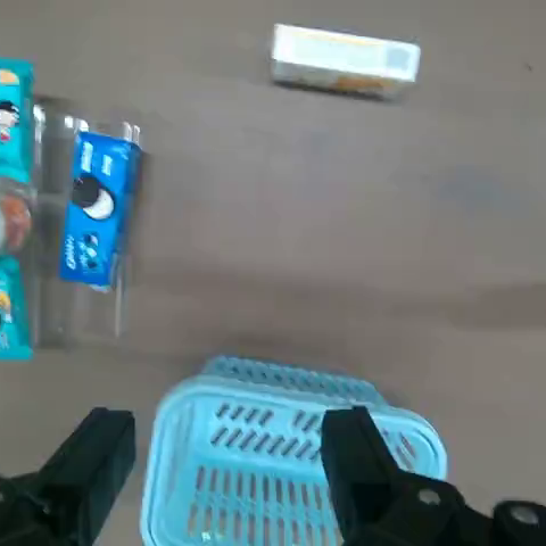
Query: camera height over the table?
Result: 60.5 cm
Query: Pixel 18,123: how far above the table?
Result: 12.4 cm
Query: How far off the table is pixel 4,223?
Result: 15.5 cm
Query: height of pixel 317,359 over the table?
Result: 0.0 cm
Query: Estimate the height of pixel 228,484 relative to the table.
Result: 4.3 cm
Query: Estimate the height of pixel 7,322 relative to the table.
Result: 12.5 cm
